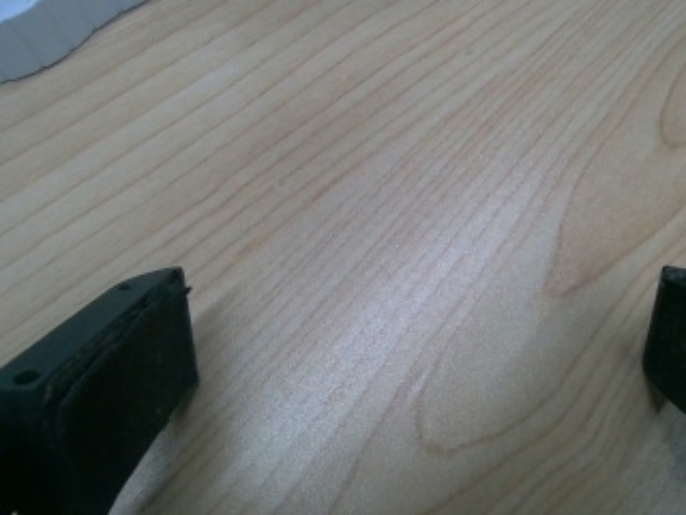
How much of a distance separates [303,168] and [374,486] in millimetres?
74

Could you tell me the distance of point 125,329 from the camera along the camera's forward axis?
6.8 centimetres

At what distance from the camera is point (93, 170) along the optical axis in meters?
0.12

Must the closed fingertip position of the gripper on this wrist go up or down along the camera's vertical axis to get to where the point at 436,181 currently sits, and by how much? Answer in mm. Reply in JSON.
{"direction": "up", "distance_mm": 26}

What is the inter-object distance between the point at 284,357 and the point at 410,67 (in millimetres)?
88

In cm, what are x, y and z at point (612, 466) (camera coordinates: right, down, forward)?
(5.0, 3.9, 8.3)

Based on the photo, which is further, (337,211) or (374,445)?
(337,211)

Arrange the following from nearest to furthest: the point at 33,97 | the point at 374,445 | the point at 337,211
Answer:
the point at 374,445, the point at 337,211, the point at 33,97

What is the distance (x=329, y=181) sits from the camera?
4.54 inches

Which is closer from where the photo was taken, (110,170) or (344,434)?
(344,434)

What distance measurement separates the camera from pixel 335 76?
0.430ft

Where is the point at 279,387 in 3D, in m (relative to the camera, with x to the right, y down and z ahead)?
(-0.013, 0.026, 0.094)

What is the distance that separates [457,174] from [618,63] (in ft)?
0.21

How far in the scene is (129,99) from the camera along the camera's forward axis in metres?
0.13

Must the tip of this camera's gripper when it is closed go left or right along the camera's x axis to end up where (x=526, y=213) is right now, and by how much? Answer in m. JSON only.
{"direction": "right", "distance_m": 0.028}

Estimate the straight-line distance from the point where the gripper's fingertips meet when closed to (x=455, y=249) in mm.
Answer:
16

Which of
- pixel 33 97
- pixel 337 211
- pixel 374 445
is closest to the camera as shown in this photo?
pixel 374 445

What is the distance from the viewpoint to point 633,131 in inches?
4.61

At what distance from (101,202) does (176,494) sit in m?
0.07

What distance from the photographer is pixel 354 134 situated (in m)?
0.12

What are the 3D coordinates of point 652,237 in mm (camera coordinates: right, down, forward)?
(72, -5, 104)

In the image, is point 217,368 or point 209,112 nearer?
point 217,368

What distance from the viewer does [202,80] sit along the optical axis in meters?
0.13

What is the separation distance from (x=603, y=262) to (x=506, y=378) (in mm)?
36

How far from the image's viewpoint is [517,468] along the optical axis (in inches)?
3.33

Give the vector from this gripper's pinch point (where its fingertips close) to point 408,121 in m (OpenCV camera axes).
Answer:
(0.001, -0.044, 0.010)

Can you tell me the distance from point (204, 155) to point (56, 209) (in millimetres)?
37
